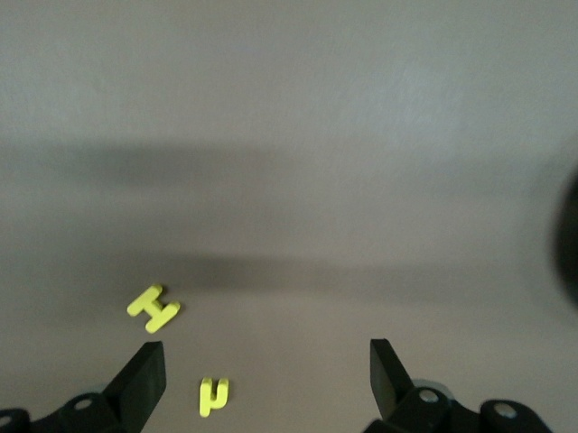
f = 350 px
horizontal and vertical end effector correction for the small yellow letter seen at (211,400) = Left 5.6 centimeters and down 11.3 centimeters.
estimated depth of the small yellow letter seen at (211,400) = 29.8 centimeters.
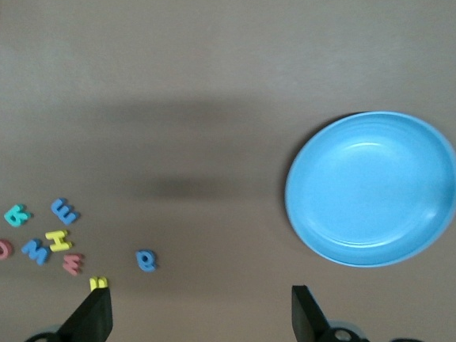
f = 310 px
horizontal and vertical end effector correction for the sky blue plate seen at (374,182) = Right 20.4 centimeters and up 3.0 centimeters.
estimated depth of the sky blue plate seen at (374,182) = 38.2 centimeters.
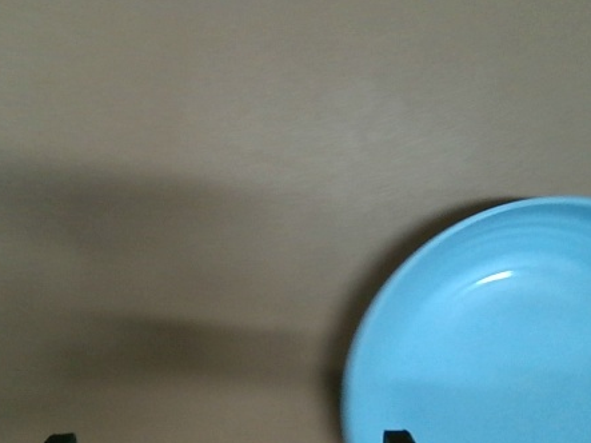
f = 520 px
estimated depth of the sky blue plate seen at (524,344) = 27.2 centimeters.
